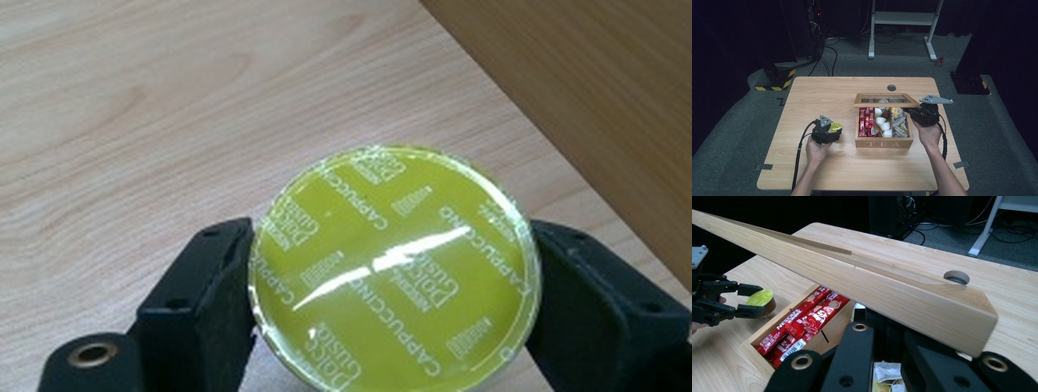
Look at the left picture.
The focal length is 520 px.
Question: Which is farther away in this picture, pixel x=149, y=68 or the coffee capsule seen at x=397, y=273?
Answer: Farther: pixel x=149, y=68

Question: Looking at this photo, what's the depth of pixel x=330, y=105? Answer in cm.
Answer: Maybe 19.1 cm.

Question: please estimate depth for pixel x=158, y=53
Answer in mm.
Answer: 206 mm from the camera.

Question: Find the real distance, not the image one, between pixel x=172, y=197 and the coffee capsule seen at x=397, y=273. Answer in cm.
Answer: I get 10.9 cm.

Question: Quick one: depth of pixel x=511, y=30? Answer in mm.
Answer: Close to 179 mm.

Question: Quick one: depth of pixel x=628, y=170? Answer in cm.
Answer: That's 15.4 cm.

